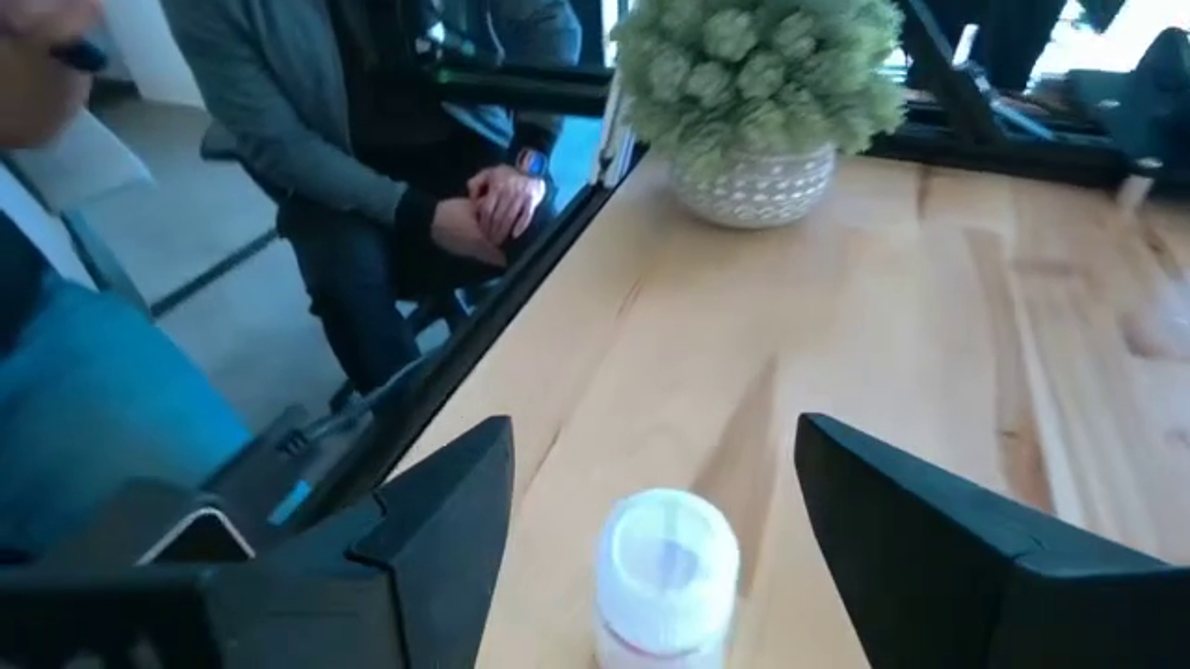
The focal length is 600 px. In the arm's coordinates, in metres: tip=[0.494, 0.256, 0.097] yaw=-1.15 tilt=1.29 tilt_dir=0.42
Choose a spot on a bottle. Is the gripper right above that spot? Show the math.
Bottle: at (666, 564)
Going straight down, the gripper lands at: (658, 554)
Gap right in the picture ≈ 0.002 m
Gap up in the picture ≈ -0.002 m
Picture right, in the arm's axes = (cos(yaw), sin(yaw)) = (cos(-1.15), sin(-1.15)) = (0.408, -0.913)
Picture up, in the arm's axes = (-sin(yaw), cos(yaw)) = (0.913, 0.408)
Move = gap right × picture right + gap up × picture up = 0.002 × (0.408, -0.913) + (-0.002) × (0.913, 0.408) = (-0.001, -0.003) m
New position = tip + move = (0.494, 0.256) + (-0.001, -0.003) = (0.493, 0.253) m
Distance to move = √((-0.001)² + (-0.003)²) = 0.003 m
Lined up (within 0.02 m)? 0.003 < 0.02, so yes
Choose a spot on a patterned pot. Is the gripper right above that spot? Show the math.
Patterned pot: at (766, 192)
Going straight down, the gripper lands at: (658, 554)
Gap right in the picture ≈ 0.073 m
Gap up in the picture ≈ 0.222 m
Picture right, in the arm's axes = (cos(yaw), sin(yaw)) = (cos(-1.15), sin(-1.15)) = (0.408, -0.913)
Picture up, in the arm's axes = (-sin(yaw), cos(yaw)) = (0.913, 0.408)
Move = gap right × picture right + gap up × picture up = 0.073 × (0.408, -0.913) + 0.222 × (0.913, 0.408) = (0.232, 0.024) m
New position = tip + move = (0.494, 0.256) + (0.232, 0.024) = (0.726, 0.280) m
Distance to move = √(0.232² + 0.024²) = 0.233 m
Lined up (within 0.02 m)? 0.233 ≥ 0.02, so no
